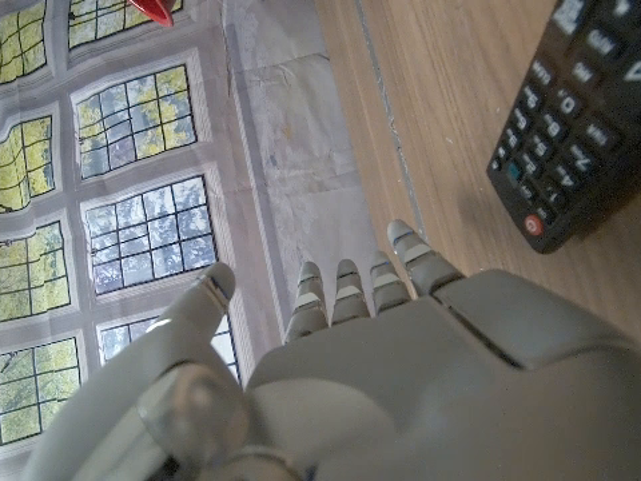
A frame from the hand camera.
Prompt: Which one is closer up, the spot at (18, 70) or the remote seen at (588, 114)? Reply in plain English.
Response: Closer: the remote seen at (588, 114)

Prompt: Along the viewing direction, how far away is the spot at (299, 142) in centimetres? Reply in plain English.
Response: That's 58.8 cm.

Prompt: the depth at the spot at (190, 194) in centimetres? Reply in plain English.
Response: Maybe 57.3 cm.

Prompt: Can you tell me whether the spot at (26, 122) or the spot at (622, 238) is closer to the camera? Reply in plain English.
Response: The spot at (622, 238) is closer to the camera.

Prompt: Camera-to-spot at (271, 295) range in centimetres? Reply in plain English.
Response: Approximately 54.9 cm.

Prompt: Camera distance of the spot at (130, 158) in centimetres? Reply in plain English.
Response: Somewhere near 59.2 cm.

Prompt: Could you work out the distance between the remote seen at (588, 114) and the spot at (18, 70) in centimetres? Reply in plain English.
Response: The distance is about 103.3 cm.

